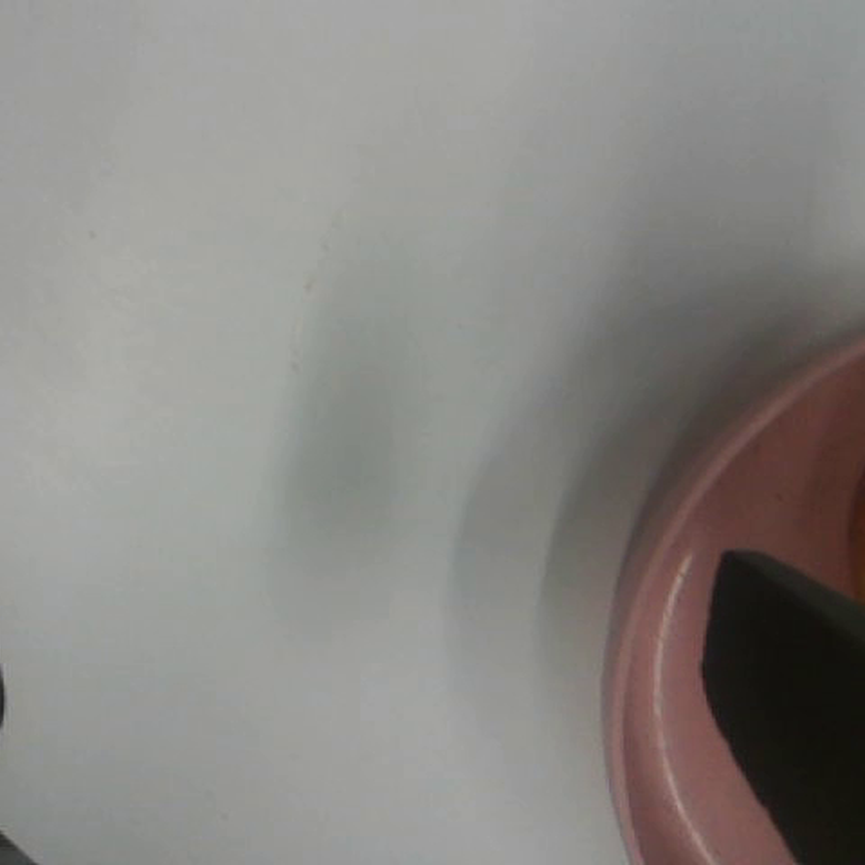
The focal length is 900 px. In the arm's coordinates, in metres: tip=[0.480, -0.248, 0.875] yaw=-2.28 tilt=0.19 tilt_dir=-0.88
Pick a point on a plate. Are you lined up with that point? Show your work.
Plate: pixel (766, 453)
Going straight down, the gripper lands at: (308, 435)
Error right in the image ~ 0.118 m
Error up in the image ~ -0.002 m
Image right, in the arm's axes = (cos(yaw), sin(yaw)) = (cos(-2.28), sin(-2.28)) = (-0.651, -0.759)
Image up, in the arm's axes = (-sin(yaw), cos(yaw)) = (0.759, -0.651)
Move = error right * image right + error up * image up = 0.118 * (-0.651, -0.759) + (-0.002) * (0.759, -0.651) = (-0.078, -0.088) m
Target = tip + move = (0.480, -0.248) + (-0.078, -0.088) = (0.402, -0.336) m
Distance to move = sqrt((-0.078)**2 + (-0.088)**2) = 0.118 m
Lined up (within 0.02 m)? 0.118 >= 0.02, so no
